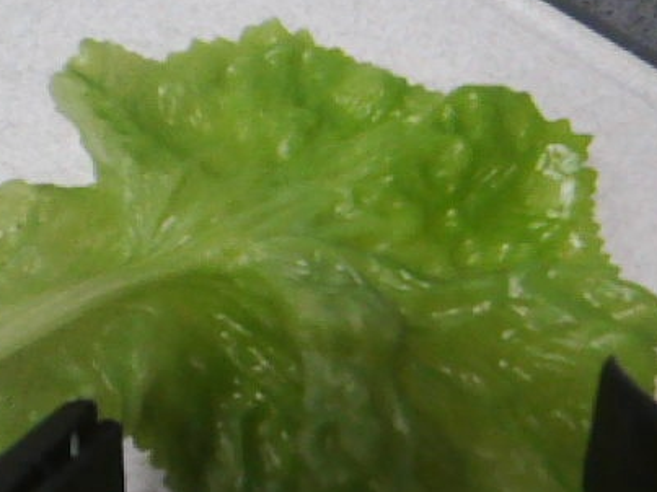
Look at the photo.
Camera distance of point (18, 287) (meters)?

0.137 meters

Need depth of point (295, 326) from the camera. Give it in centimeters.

13.6 centimeters

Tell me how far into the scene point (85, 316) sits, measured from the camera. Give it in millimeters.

137 millimeters

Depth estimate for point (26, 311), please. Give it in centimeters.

13.4 centimeters

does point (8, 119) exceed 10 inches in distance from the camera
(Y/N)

N

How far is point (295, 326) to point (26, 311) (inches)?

1.8 inches

